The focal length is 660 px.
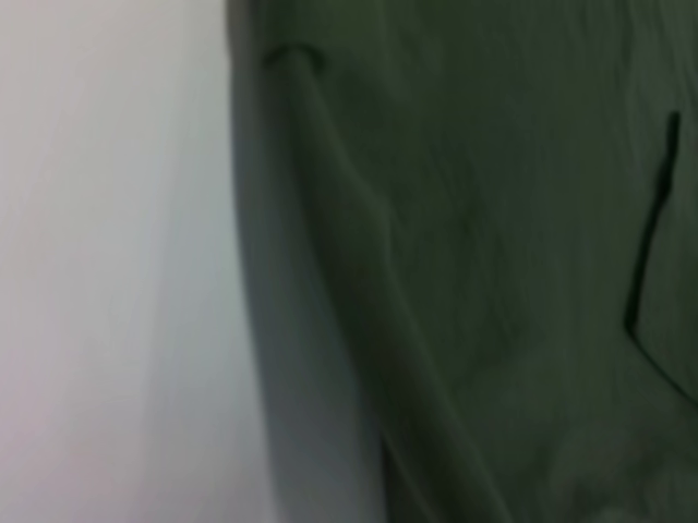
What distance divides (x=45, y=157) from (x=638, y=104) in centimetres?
38.5

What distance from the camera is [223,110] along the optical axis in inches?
7.96

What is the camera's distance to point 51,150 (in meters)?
0.17

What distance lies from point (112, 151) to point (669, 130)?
417 mm

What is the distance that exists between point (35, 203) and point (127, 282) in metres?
0.03

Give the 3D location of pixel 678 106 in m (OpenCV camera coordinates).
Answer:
(0.242, -0.116, 0.482)

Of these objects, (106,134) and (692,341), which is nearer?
(106,134)

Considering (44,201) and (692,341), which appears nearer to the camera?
(44,201)

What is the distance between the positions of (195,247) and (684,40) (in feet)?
1.50

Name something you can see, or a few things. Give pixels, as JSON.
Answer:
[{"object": "navy green shirt", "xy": [458, 218]}]

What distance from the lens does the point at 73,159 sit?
16.9cm

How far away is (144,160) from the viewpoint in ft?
0.60

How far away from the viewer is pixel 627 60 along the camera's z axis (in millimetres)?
424

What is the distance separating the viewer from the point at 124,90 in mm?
180

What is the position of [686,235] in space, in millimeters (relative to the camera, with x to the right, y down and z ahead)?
(243, -22, 474)

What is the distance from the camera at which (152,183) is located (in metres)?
0.18

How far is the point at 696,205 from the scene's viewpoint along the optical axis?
49.0 centimetres

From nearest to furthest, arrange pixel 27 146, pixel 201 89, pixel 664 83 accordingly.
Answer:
pixel 27 146, pixel 201 89, pixel 664 83
